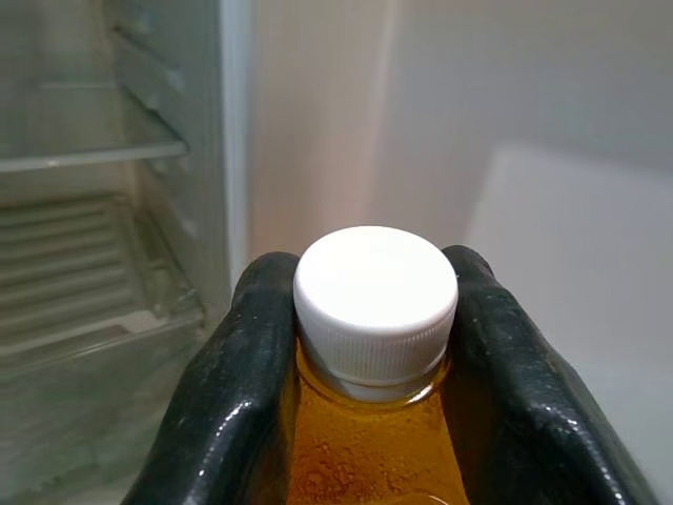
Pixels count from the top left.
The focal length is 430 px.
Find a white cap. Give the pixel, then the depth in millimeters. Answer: (375, 297), 67 mm
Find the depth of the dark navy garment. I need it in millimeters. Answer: no dark navy garment in view
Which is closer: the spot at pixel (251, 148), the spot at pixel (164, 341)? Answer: the spot at pixel (251, 148)
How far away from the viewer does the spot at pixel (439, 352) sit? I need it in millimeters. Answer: 69 mm
